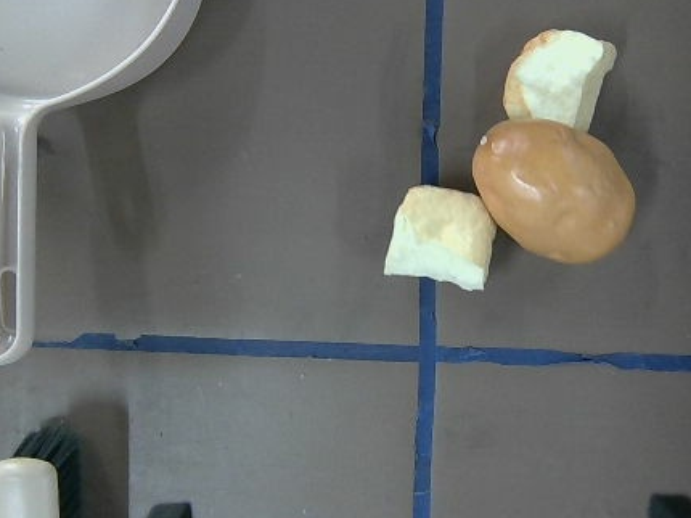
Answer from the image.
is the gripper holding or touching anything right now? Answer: No, it doesn't look like the gripper is holding or touching anything.
Less than 60cm between the lens and the surface at column 159, row 488? Answer: yes
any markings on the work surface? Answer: Yes, strips of blue tape cross each other and split it into sections.
What's the z-distance of the spot at column 553, row 192 from the camera? Reply in plain English. Answer: The camera is 33.6cm from the spot at column 553, row 192.
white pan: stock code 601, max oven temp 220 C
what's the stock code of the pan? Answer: 601
How far is the surface at column 145, row 356 from where the picture was taken? Reply in plain English. Answer: The surface at column 145, row 356 sits about 42.0cm away.
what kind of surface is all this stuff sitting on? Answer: Flat grey surface
Which is closer to where the photo was taken from, the surface at column 174, row 472 or the surface at column 543, row 155? Reply in plain English. Answer: That would be the surface at column 543, row 155.
